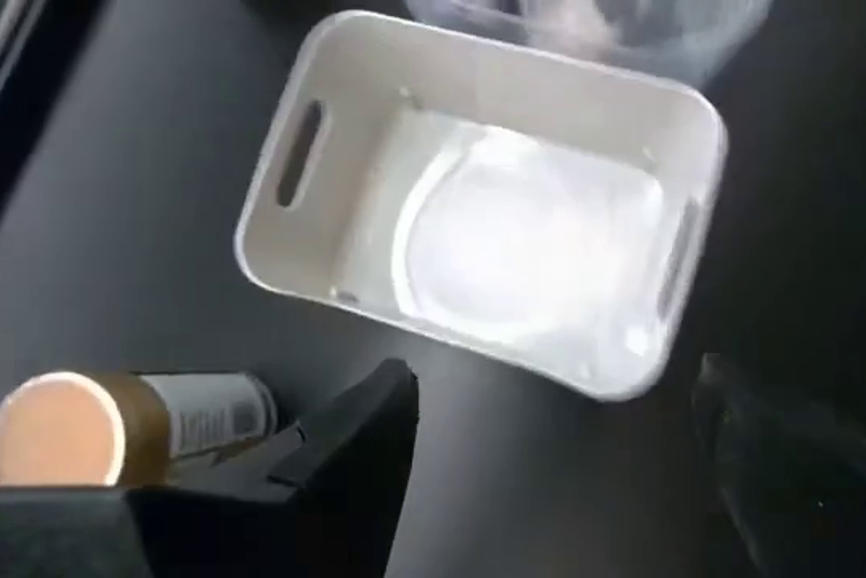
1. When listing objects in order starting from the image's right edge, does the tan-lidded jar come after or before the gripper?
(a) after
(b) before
a
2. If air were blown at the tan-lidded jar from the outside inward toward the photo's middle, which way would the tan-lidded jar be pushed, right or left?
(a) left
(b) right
b
